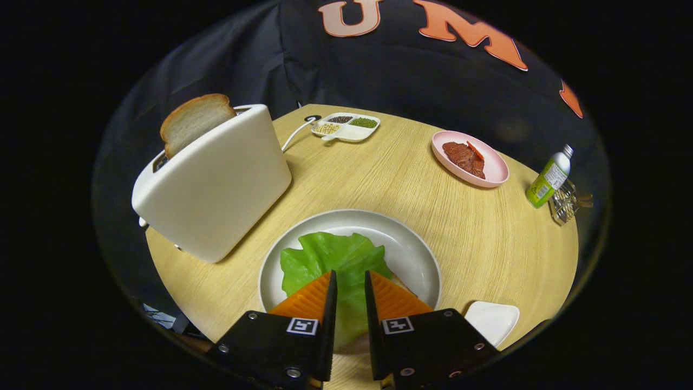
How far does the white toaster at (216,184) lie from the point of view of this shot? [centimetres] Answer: 15.4 centimeters
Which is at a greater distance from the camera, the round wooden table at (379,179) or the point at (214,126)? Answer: The round wooden table at (379,179)
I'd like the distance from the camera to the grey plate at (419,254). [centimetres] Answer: 18.5 centimeters
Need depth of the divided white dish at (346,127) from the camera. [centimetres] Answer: 41.3 centimeters
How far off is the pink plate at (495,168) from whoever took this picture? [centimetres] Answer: 30.5 centimeters
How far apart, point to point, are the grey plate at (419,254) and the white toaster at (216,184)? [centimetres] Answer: 24.7 centimeters
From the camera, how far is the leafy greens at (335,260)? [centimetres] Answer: 17.8 centimeters
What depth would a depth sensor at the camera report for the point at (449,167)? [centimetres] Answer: 30.0 centimeters
